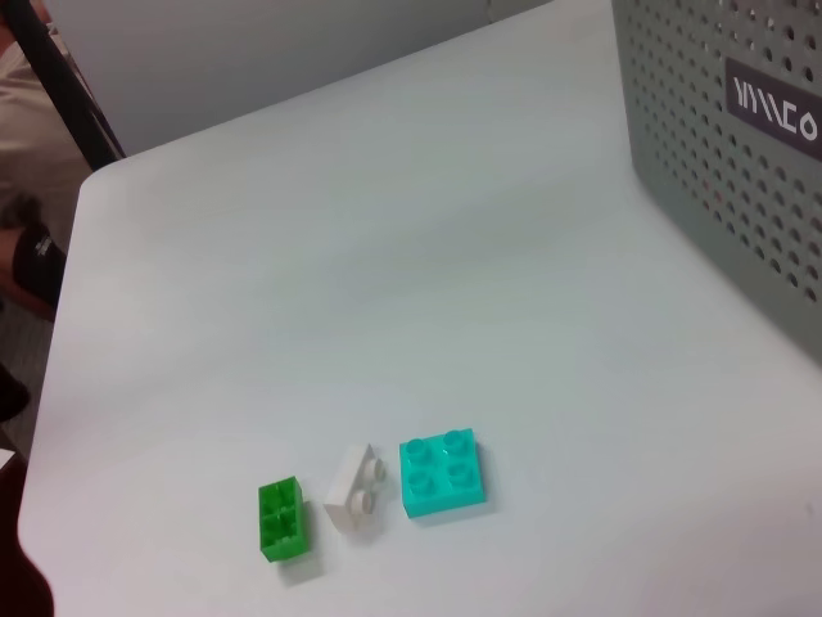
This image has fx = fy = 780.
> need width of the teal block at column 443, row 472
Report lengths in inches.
1.3 inches
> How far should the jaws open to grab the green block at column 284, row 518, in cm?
1.9 centimetres
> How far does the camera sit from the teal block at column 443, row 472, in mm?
311 millimetres
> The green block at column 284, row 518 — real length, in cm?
3.2 centimetres
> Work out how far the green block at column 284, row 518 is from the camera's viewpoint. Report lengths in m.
0.312 metres
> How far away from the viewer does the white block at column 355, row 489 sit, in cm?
31.1 centimetres
